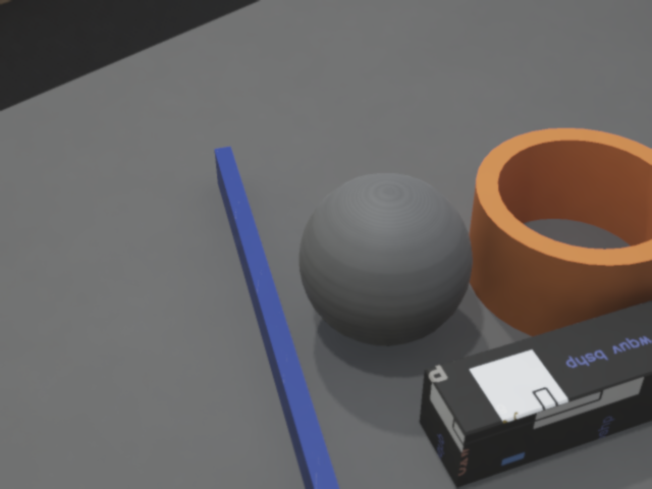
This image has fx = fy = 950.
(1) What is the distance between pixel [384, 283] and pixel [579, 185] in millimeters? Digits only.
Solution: 144
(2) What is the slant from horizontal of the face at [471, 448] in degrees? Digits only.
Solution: 90
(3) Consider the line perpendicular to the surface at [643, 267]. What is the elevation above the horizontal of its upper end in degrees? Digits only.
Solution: 0
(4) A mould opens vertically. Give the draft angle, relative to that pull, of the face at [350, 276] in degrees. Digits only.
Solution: 27
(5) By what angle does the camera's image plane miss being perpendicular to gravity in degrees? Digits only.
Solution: 48
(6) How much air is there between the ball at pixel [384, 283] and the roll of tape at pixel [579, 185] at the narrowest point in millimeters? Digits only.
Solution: 10
